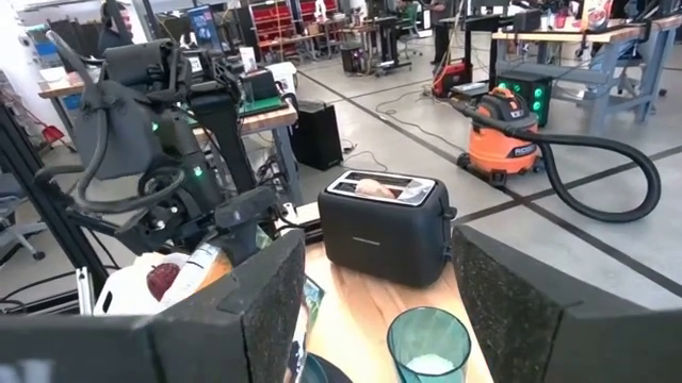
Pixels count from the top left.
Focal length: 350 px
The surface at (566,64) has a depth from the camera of 322.1 centimeters.
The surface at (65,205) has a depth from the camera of 65.4 centimeters.
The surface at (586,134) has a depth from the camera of 293.5 centimeters.
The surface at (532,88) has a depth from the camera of 317.7 centimeters.
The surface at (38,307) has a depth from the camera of 76.3 centimeters.
